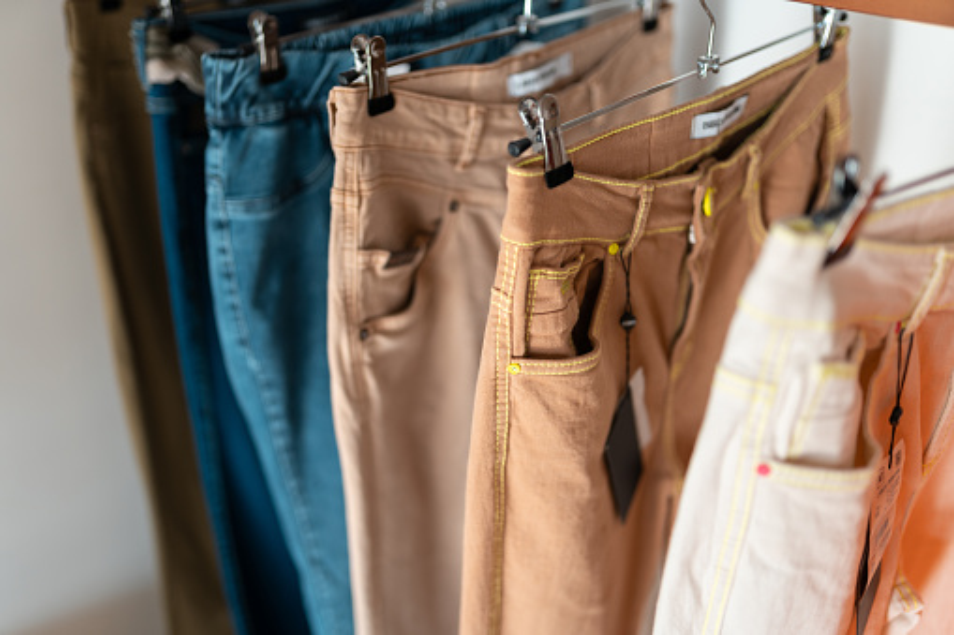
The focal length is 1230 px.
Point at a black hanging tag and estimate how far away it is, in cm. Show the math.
Position in the image: (625, 418)
Edges: (617, 246), (623, 521)
Size in pixels = sqrt((623 - 617)^2 + (521 - 246)^2) = 275 px
Actual size ≈ 16.0 cm
Distance from the camera = focal length * actual size / size in pixels = 1230 * 16.0 / 275 = 71.6 cm
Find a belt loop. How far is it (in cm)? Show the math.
Position in the image: (754, 193)
Edges: (752, 145), (758, 242)
Size in pixels = sqrt((758 - 752)^2 + (242 - 145)^2) = 97 px
Actual size ≈ 5.7 cm
Distance from the camera = focal length * actual size / size in pixels = 1230 * 5.7 / 97 = 72.3 cm
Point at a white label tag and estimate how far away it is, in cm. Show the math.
Position in the image: (883, 506)
Edges: (870, 579), (902, 439)
Size in pixels = sqrt((902 - 870)^2 + (579 - 439)^2) = 144 px
Actual size ≈ 7.0 cm
Distance from the camera = focal length * actual size / size in pixels = 1230 * 7.0 / 144 = 59.8 cm
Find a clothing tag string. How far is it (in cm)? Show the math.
Position in the image: (898, 388)
Edges: (889, 469), (900, 324)
Size in pixels = sqrt((900 - 889)^2 + (469 - 324)^2) = 145 px
Actual size ≈ 7.1 cm
Distance from the camera = focal length * actual size / size in pixels = 1230 * 7.1 / 145 = 60.2 cm
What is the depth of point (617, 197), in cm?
63.4
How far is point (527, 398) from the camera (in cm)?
62.7
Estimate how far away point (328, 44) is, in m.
0.754
